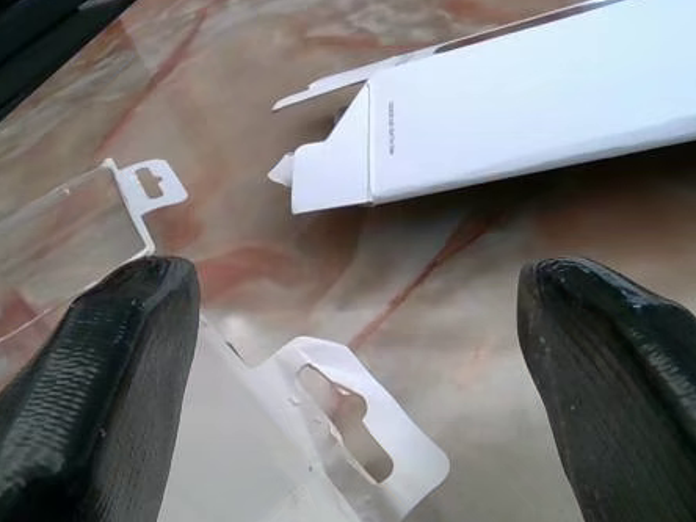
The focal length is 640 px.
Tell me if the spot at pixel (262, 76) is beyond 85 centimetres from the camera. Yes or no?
No
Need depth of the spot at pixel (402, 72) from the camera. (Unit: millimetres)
Roughly 216 millimetres from the viewpoint.
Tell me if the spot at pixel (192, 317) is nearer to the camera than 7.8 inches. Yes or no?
Yes
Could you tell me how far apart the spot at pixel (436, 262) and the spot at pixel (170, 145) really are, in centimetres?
18.9 centimetres or so.
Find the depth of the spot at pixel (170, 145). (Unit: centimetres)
Somewhere near 32.3 centimetres.
